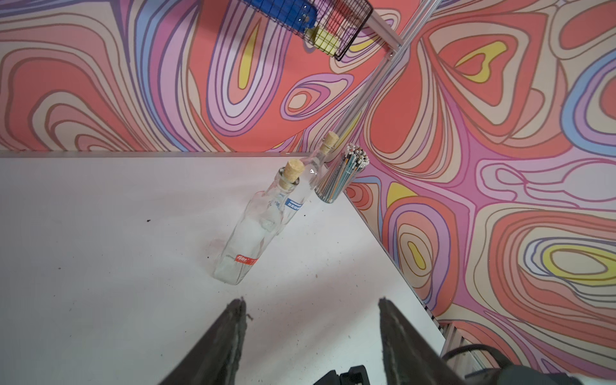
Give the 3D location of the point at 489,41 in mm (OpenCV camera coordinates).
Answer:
(470, -362, 561)

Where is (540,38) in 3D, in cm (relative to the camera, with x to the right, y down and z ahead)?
(53.7, -32.7, 49.8)

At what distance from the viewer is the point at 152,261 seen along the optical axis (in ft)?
1.190

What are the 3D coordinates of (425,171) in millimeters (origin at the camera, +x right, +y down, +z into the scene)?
(371, -54, 690)

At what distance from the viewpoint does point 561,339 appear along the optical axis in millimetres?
520

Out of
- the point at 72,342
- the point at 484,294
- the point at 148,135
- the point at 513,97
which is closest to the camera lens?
the point at 72,342

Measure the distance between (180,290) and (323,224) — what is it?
0.390 m

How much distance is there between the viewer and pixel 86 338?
0.898 feet

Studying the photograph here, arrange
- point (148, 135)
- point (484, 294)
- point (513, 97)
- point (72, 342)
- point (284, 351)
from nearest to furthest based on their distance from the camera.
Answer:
point (72, 342)
point (284, 351)
point (148, 135)
point (513, 97)
point (484, 294)

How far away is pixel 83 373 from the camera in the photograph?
256mm

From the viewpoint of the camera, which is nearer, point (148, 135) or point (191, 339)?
point (191, 339)

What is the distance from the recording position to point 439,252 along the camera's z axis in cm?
68.3

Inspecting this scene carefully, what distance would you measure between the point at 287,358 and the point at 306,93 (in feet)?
2.045

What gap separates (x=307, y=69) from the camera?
1.977 ft

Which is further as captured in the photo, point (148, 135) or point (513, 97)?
point (513, 97)

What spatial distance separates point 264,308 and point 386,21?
0.720 meters

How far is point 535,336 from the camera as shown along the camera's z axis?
1.808ft

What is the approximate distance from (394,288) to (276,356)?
1.338 ft

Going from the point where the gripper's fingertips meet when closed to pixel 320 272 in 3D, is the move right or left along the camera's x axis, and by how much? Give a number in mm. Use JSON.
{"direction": "right", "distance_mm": 29}

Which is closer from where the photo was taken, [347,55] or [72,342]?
[72,342]

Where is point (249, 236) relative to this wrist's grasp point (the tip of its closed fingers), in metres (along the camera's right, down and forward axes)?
(-0.089, 0.015, 0.223)

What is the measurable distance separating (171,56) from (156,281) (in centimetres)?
37.9

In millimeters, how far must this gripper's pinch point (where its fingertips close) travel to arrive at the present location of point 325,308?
431

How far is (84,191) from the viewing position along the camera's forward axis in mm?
374

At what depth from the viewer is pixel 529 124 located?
52.3cm

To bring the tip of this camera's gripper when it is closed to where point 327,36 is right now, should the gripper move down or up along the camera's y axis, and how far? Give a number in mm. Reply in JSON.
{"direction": "up", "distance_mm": 276}

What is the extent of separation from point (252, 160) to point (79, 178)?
14.55 inches
